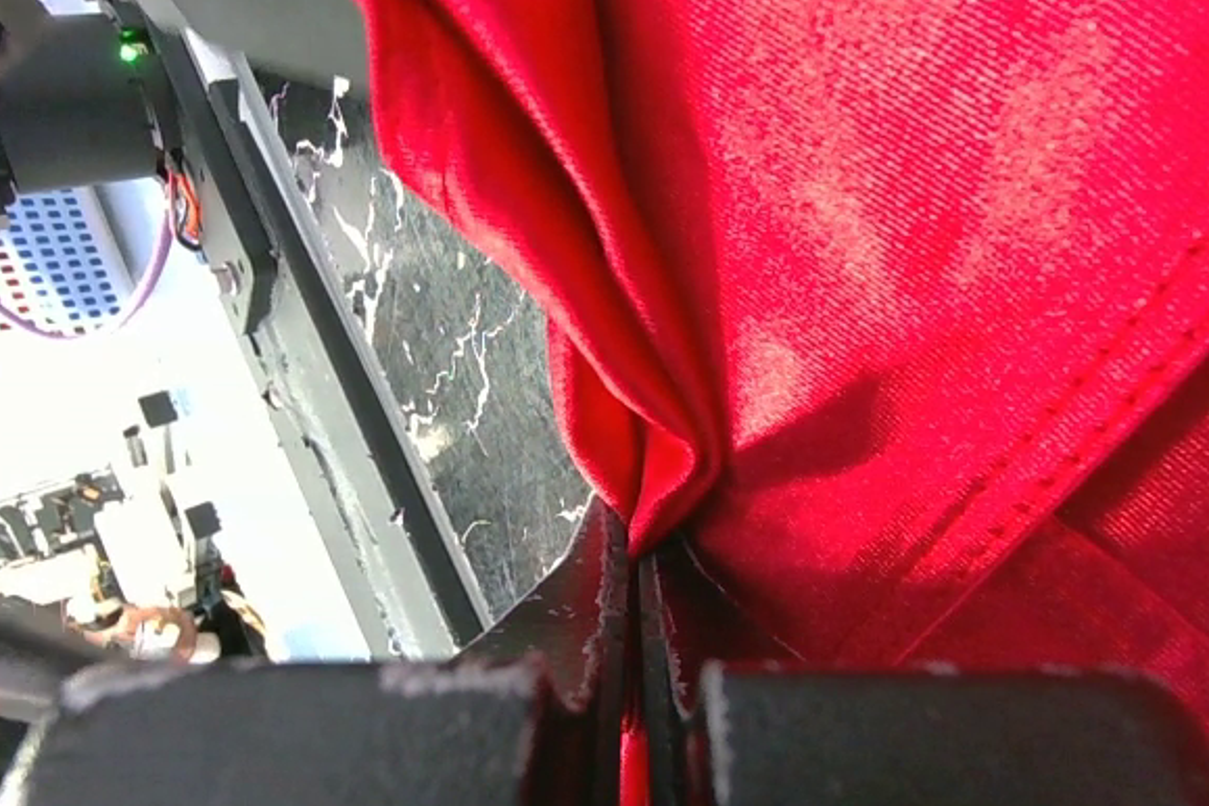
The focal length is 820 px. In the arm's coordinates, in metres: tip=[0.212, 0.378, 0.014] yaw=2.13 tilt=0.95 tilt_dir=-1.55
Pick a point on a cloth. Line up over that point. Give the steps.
Cloth: pixel (642, 525)
Where the gripper would land: (635, 514)
Error right in the image ≈ 0.017 m
Error up in the image ≈ 0.013 m
Image right, in the arm's axes = (cos(yaw), sin(yaw)) = (cos(2.13), sin(2.13)) = (-0.531, 0.848)
Image up, in the arm's axes = (-sin(yaw), cos(yaw)) = (-0.848, -0.531)
Move = error right × image right + error up × image up = 0.017 × (-0.531, 0.848) + 0.013 × (-0.848, -0.531) = (-0.020, 0.008) m
Target = tip + move = (0.212, 0.378) + (-0.020, 0.008) = (0.192, 0.386) m
Length of the move = √((-0.020)² + 0.008²) = 0.022 m
Lined up before the move (within 0.02 m)? 0.022 ≥ 0.02, so no
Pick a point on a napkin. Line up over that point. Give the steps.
Napkin: pixel (930, 209)
Where the gripper would land: (635, 514)
Error right in the image ≈ 0.050 m
Error up in the image ≈ 0.063 m
Image right, in the arm's axes = (cos(yaw), sin(yaw)) = (cos(2.13), sin(2.13)) = (-0.531, 0.848)
Image up, in the arm's axes = (-sin(yaw), cos(yaw)) = (-0.848, -0.531)
Move = error right × image right + error up × image up = 0.050 × (-0.531, 0.848) + 0.063 × (-0.848, -0.531) = (-0.080, 0.009) m
Target = tip + move = (0.212, 0.378) + (-0.080, 0.009) = (0.132, 0.387) m
Length of the move = √((-0.080)² + 0.009²) = 0.081 m
Lined up before the move (within 0.02 m)? 0.081 ≥ 0.02, so no
